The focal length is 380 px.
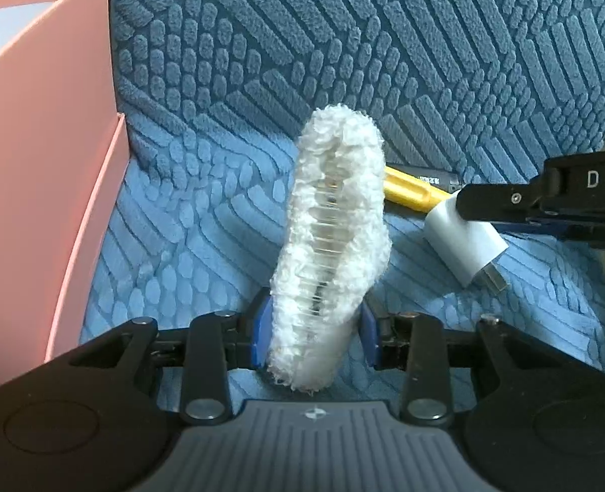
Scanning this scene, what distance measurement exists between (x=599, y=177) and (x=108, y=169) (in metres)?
0.22

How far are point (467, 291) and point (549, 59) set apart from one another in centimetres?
16.2

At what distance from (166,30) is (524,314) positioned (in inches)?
10.64

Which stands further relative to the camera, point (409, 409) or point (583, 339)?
point (583, 339)

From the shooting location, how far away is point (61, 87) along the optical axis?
0.371 feet

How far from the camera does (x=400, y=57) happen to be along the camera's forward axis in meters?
0.19

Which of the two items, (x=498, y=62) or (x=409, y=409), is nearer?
(x=409, y=409)

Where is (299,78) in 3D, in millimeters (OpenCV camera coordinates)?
(-2, -93, 196)

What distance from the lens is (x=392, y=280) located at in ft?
0.69

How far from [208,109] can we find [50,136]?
0.355 ft

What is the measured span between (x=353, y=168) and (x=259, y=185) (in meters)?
0.09

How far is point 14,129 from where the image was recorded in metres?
0.09

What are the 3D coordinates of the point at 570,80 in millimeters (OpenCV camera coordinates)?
(186, -110, 194)

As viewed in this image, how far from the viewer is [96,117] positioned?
0.16 meters

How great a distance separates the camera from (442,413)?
61 millimetres

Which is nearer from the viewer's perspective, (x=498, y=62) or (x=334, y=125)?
(x=334, y=125)

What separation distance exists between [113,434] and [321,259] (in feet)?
0.33

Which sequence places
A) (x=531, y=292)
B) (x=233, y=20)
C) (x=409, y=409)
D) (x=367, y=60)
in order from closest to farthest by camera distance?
1. (x=409, y=409)
2. (x=233, y=20)
3. (x=367, y=60)
4. (x=531, y=292)

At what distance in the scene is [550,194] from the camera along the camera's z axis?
0.12 metres

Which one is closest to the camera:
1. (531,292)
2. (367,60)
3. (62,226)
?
(62,226)

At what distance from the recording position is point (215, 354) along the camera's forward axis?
0.09m

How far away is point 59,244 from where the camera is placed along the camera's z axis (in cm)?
13.1

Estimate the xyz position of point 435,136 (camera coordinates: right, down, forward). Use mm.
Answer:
(90, -73, 236)
